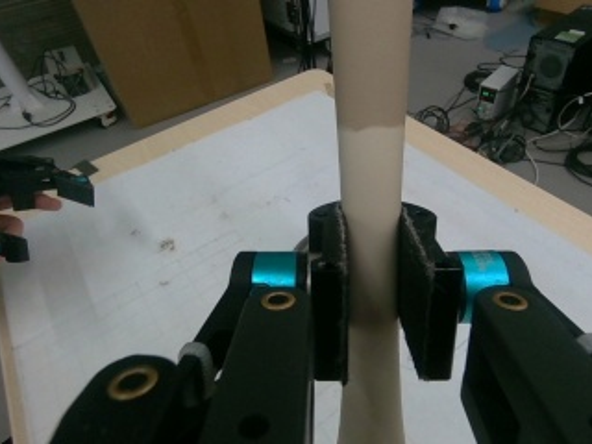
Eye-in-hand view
estimated 3D distance, the point at 589,87 to the point at 446,47 - 0.90 meters
the point at 158,76 to the point at 191,234 dist - 1.63 meters
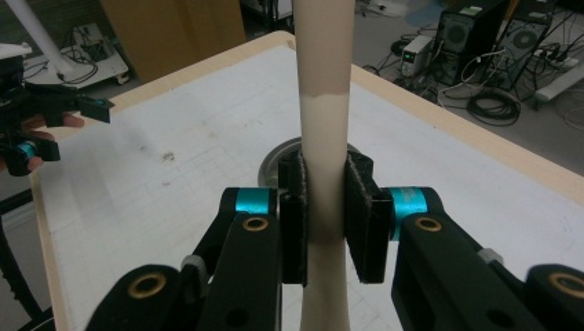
estimated 3D distance, the point at 580,171 to the point at 291,88 - 1.32 meters
the point at 179,261 to the point at 80,57 dist - 2.26 meters
